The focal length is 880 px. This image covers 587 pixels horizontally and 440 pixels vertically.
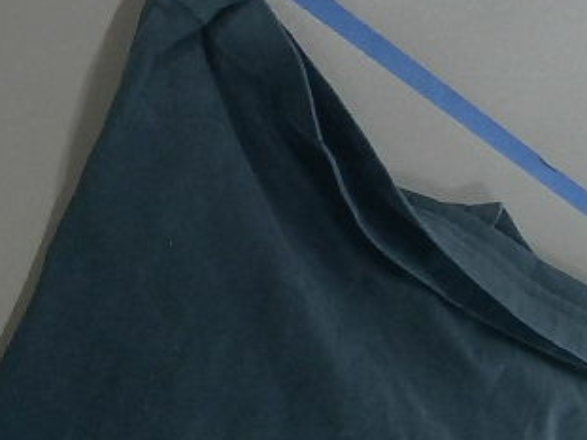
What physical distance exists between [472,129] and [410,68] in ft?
0.138

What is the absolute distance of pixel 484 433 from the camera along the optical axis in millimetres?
397

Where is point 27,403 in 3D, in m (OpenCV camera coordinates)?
(-0.090, 0.062, 0.296)

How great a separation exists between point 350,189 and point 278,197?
0.091 feet

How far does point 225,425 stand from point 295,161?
103 mm

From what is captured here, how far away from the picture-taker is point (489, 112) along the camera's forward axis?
0.384 meters

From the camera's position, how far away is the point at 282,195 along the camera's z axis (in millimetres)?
333

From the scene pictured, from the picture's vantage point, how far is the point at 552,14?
395mm

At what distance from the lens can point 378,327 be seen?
36.1 centimetres

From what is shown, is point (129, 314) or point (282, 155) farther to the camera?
point (282, 155)

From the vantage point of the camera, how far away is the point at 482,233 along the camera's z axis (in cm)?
38.1

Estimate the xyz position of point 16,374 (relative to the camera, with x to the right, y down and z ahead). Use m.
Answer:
(-0.093, 0.052, 0.293)

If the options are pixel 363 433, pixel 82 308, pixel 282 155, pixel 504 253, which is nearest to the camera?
pixel 82 308

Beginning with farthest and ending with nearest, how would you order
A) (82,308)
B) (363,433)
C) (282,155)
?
(363,433), (282,155), (82,308)

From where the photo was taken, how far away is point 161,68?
11.96 inches

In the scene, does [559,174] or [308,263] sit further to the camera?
[559,174]

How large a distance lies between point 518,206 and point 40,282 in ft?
0.709

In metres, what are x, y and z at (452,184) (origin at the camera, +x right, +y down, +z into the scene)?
(0.069, -0.015, 0.379)

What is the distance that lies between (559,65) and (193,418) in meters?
0.228

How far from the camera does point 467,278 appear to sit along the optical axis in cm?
37.0

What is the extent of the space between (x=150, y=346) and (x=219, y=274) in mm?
36

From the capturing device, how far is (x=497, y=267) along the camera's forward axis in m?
0.388

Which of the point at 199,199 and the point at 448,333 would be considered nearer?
the point at 199,199
